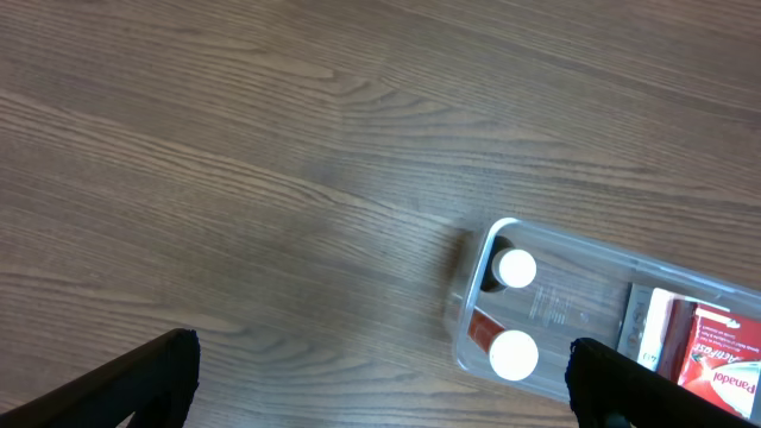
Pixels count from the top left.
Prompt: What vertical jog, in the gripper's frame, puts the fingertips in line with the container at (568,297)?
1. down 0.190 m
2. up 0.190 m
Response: 1

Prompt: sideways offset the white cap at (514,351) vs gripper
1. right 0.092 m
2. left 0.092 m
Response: 1

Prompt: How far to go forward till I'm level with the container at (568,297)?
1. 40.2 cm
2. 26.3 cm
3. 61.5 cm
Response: 2

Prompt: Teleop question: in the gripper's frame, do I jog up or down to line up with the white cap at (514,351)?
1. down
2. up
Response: 1

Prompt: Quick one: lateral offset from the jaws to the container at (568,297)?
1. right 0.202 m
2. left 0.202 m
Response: 1

